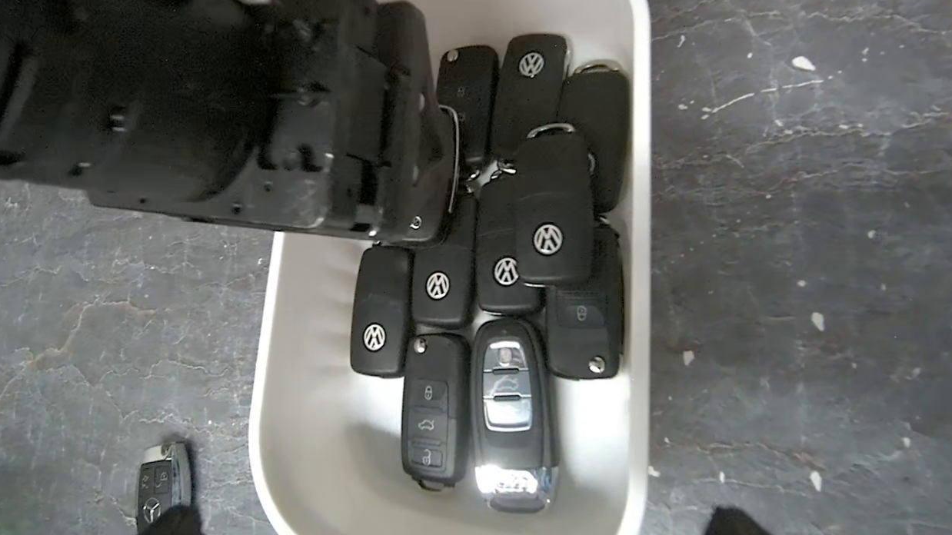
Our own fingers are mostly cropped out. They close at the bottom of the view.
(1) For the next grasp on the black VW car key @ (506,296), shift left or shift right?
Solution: Right
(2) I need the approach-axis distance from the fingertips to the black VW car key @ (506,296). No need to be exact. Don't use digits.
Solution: One hundred forty-two millimetres
